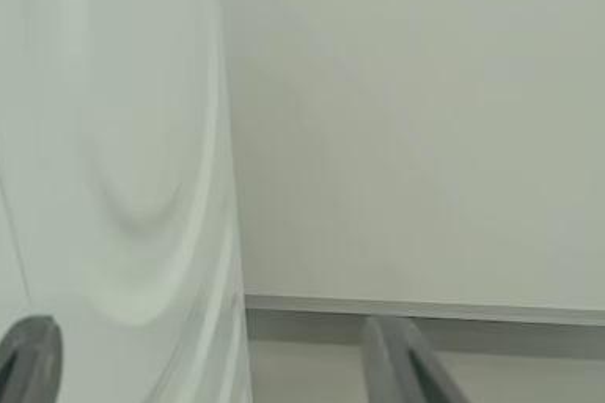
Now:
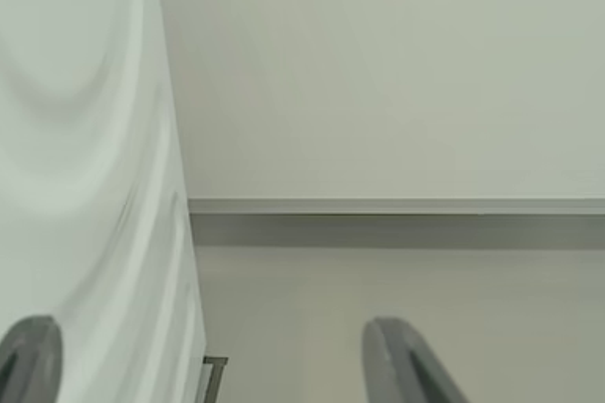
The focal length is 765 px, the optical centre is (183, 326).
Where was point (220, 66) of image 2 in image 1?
[281, 175]
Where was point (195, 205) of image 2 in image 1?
[251, 301]
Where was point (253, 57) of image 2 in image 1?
[312, 167]
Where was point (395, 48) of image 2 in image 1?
[449, 164]
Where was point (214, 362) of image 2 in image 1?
out of view
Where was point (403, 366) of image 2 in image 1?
on the gripper
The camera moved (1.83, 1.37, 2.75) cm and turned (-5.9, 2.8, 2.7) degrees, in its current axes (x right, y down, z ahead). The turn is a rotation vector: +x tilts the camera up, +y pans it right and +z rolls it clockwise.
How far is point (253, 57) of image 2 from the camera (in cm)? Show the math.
In image 1: (312, 167)
Lens distortion: small
Without the rotation = (312, 167) rotated by (5.9, -2.8, -2.7) degrees = (267, 79)
Shift in y = 79 - 57 = 22 px
Pixels from centre = 79 - 326 = -247 px
Depth = (focal length · move down - pixels from centre · move ahead) / shift = (765 · 1.37 - (-247) · 2.75) / 22 = (1048.05 - (-679.25)) / 22 = 1727.3 / 22 = 78.5 cm
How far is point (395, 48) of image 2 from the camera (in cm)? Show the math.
In image 1: (449, 164)
Lens distortion: small
Without the rotation = (449, 164) rotated by (5.9, -2.8, -2.7) degrees = (405, 71)
Shift in y = 71 - 48 = 23 px
Pixels from centre = 71 - 326 = -255 px
Depth = (focal length · move down - pixels from centre · move ahead) / shift = (765 · 1.37 - (-255) · 2.75) / 23 = (1048.05 - (-701.25)) / 23 = 1749.3 / 23 = 76.1 cm
